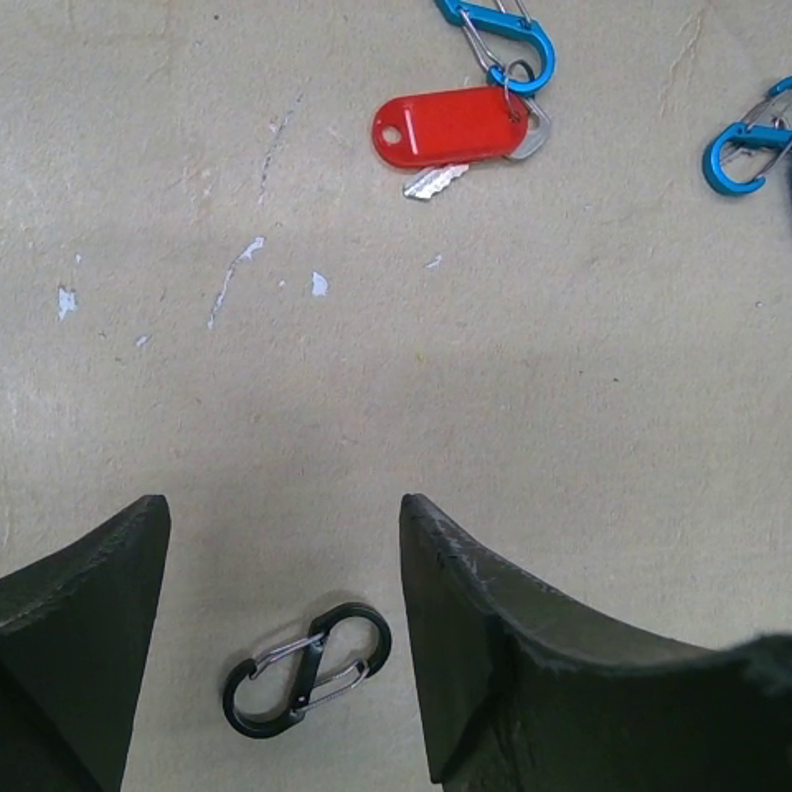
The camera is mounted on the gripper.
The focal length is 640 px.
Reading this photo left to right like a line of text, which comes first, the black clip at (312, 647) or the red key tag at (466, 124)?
The black clip
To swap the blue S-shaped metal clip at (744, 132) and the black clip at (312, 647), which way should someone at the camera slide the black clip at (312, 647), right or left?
Right
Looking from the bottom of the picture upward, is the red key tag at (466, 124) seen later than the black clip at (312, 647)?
Yes
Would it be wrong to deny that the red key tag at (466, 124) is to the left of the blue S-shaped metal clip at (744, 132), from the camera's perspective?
Yes
